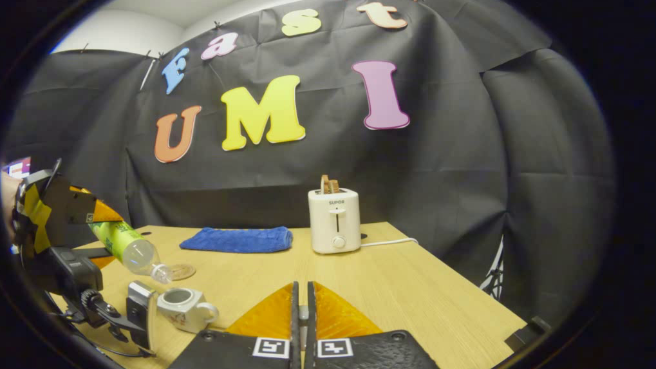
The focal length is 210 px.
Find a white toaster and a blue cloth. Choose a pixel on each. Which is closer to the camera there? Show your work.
White toaster: at (334, 207), depth ~ 48.0 cm
Blue cloth: at (243, 241), depth ~ 58.8 cm
Compare the depths: 48.0 < 58.8
Closer to the camera: white toaster
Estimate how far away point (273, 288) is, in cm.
33.6
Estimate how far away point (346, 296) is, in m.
0.290
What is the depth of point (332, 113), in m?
0.678
